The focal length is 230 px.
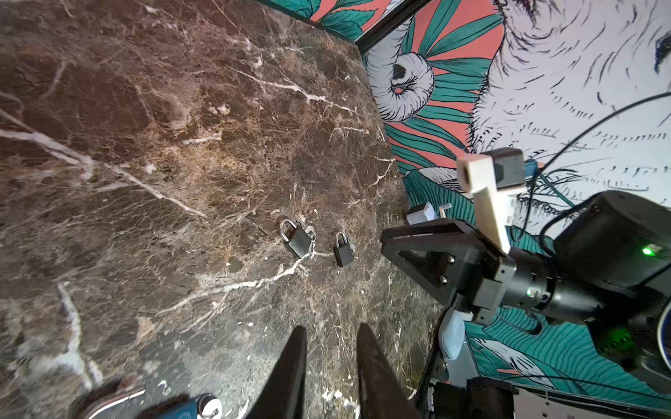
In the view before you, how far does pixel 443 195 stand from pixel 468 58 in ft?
1.033

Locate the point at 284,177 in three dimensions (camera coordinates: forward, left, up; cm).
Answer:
(33.1, 6.2, 3.2)

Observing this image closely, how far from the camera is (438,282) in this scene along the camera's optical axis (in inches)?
9.17

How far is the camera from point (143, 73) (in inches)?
8.98

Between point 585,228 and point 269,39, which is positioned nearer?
point 585,228

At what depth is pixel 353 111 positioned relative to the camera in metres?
0.523

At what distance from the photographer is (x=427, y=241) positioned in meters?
0.227

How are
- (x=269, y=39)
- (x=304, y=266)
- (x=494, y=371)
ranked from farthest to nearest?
(x=494, y=371)
(x=269, y=39)
(x=304, y=266)

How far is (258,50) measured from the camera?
34.8cm

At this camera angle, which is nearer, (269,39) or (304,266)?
(304,266)

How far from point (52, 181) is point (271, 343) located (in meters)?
0.230

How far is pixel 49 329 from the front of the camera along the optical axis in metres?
0.153

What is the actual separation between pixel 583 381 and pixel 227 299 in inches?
34.28

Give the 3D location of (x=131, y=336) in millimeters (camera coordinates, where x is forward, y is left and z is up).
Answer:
(181, 151, -97)

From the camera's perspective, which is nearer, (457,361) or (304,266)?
(304,266)

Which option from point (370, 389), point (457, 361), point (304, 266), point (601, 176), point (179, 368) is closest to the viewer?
point (370, 389)

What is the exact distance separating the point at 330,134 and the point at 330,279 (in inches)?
9.44

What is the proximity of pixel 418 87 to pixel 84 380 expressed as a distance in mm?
737

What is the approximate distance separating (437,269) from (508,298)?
0.068 m

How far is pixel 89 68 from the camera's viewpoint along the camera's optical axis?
19.8cm

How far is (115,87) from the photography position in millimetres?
208

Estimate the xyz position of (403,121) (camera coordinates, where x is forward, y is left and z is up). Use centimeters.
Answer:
(67.3, -21.5, 21.5)

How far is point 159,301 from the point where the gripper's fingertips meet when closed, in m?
0.178

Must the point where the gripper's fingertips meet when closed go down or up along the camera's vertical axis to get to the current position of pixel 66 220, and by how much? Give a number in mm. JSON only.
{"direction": "up", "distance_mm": 38}

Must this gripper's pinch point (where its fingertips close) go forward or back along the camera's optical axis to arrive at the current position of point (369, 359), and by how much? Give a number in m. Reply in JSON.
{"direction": "back", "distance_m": 0.021}

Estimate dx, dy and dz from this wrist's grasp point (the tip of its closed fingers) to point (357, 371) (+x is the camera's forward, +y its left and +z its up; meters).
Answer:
(0.255, -0.044, -0.185)

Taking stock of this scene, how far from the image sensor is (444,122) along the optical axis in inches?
24.13
